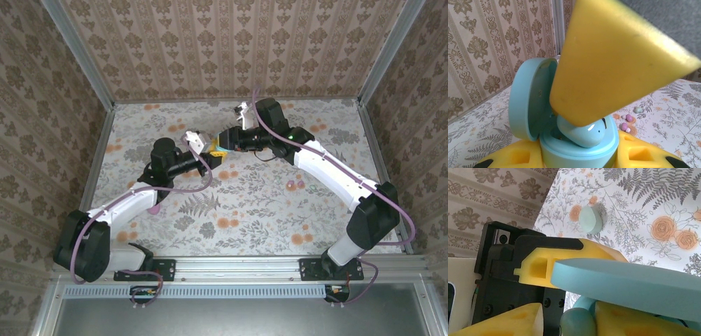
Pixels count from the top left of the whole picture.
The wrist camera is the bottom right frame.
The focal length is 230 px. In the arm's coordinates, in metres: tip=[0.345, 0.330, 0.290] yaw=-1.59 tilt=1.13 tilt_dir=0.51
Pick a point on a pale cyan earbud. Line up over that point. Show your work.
Pale cyan earbud: pixel (577, 333)
Going straight down, the gripper lands at: (569, 313)
Offset right in the picture ≈ 0.007 m
Offset up in the picture ≈ -0.008 m
Picture right, in the arm's axes = (cos(yaw), sin(yaw)) = (cos(-1.59), sin(-1.59)) = (-0.019, -1.000)
Picture up, in the arm's axes = (-sin(yaw), cos(yaw)) = (1.000, -0.019)
Move = offset right * picture right + offset up * picture up = 0.007 * (-0.019, -1.000) + (-0.008) * (1.000, -0.019) = (-0.008, -0.007) m
New position = tip + move = (0.345, 0.330) + (-0.008, -0.007) = (0.337, 0.323) m
Length of the move = sqrt((-0.008)^2 + (-0.007)^2) = 0.011 m
Lined up to begin with (within 0.02 m)? 0.011 < 0.02, so yes
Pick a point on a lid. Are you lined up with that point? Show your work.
Lid: pixel (642, 287)
Going straight down, the gripper lands at: (569, 313)
Offset right in the picture ≈ 0.040 m
Offset up in the picture ≈ 0.003 m
Picture right, in the arm's axes = (cos(yaw), sin(yaw)) = (cos(-1.59), sin(-1.59)) = (-0.019, -1.000)
Picture up, in the arm's axes = (-sin(yaw), cos(yaw)) = (1.000, -0.019)
Move = offset right * picture right + offset up * picture up = 0.040 * (-0.019, -1.000) + 0.003 * (1.000, -0.019) = (0.002, -0.040) m
New position = tip + move = (0.345, 0.330) + (0.002, -0.040) = (0.347, 0.290) m
Length of the move = sqrt(0.002^2 + (-0.040)^2) = 0.040 m
Lined up (within 0.02 m)? 0.040 >= 0.02, so no
